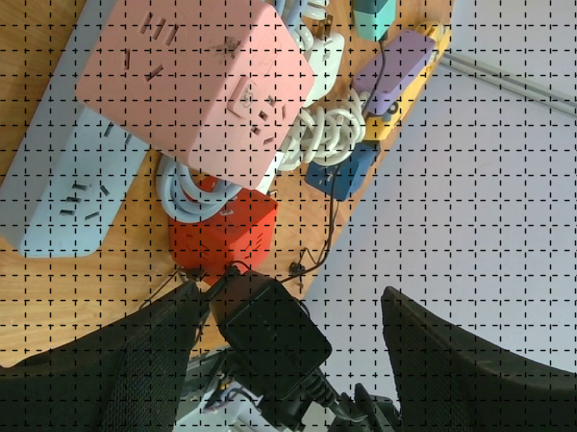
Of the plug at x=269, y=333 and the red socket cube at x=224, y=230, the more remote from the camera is the red socket cube.
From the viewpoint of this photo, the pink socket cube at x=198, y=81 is 12.5 cm away.
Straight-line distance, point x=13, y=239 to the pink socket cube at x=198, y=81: 10.5 cm.
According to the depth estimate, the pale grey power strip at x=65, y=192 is 16.3 cm from the camera.
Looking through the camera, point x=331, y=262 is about 94.8 cm away.
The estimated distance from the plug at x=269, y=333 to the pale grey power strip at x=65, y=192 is 10.4 cm.
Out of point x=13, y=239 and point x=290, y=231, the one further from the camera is point x=290, y=231.
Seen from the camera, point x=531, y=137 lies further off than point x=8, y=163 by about 70.8 cm.
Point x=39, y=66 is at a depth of 15.5 cm.
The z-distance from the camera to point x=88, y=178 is 16.9 cm.
